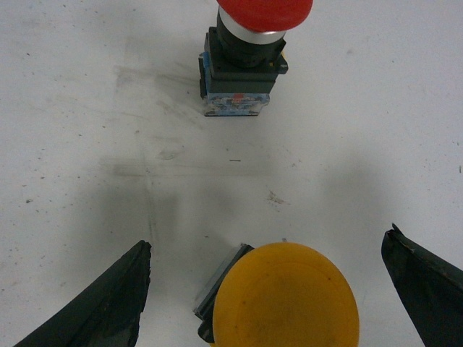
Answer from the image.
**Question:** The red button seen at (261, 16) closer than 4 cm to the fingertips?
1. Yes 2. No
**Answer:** 2

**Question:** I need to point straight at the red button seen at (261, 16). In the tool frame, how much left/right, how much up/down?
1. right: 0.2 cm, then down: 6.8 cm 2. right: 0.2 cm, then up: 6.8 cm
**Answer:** 2

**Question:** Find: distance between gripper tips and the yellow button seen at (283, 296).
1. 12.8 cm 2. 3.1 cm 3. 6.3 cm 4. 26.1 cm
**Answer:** 2

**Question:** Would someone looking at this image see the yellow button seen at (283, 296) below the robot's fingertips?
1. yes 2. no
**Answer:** 1

